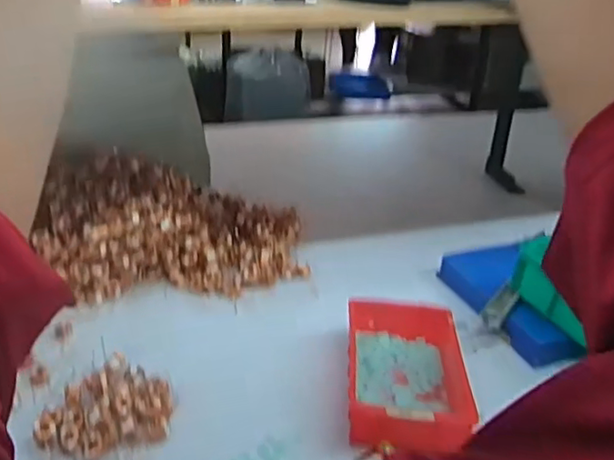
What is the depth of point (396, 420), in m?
0.693
